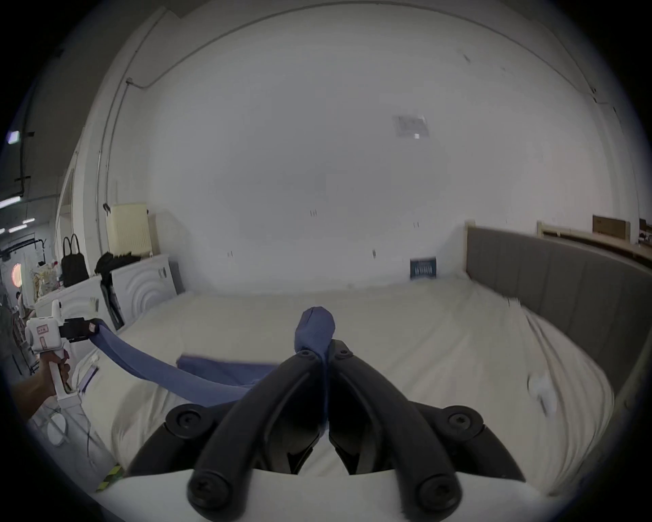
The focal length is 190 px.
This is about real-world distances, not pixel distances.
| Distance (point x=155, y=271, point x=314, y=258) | 124.0 cm. |
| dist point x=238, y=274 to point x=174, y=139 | 140.0 cm. |
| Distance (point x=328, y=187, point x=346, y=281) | 58.4 cm. |
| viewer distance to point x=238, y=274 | 130.4 cm. |
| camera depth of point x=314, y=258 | 119.9 cm. |
